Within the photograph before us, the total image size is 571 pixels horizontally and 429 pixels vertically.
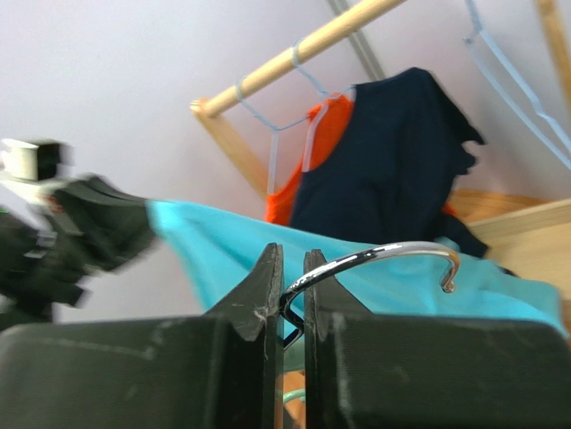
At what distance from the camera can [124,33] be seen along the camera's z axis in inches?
27.94

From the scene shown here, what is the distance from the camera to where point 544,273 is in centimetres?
68.7

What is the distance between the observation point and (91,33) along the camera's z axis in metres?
0.690

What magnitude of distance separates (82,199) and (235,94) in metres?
0.340

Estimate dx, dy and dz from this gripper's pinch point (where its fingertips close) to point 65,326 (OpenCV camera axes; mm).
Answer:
(-24, -6, -114)

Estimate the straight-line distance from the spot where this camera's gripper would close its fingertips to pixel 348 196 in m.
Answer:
0.498

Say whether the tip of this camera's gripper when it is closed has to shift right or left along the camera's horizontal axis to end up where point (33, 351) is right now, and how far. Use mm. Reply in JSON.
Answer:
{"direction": "left", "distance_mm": 26}

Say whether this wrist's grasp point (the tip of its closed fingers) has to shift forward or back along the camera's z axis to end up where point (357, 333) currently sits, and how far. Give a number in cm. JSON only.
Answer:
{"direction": "back", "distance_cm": 11.6}

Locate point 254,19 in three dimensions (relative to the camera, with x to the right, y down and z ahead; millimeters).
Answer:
(-65, -406, 796)

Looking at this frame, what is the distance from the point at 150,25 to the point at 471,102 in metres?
0.665

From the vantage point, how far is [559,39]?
442 mm

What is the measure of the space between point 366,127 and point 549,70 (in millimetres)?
320

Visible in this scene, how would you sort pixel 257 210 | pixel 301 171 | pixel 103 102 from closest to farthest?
pixel 301 171, pixel 103 102, pixel 257 210

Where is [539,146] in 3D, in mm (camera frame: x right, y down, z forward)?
(506, -135, 740)

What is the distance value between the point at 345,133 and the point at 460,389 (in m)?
0.622

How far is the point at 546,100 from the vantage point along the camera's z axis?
2.168 feet

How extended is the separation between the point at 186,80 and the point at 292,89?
0.237m

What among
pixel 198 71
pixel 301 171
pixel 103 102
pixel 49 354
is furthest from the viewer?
pixel 198 71

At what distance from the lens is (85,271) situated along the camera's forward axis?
401 mm

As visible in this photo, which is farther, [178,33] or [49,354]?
[178,33]

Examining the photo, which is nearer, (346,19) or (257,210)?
(346,19)

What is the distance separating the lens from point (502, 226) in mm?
794

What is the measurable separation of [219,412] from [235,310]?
51 millimetres

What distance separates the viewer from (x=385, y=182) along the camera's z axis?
67.3 cm

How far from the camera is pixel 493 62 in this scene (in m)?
0.691

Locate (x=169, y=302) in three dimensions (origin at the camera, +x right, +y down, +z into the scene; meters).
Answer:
(-0.251, 0.190, 0.837)

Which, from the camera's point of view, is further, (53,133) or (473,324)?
(53,133)
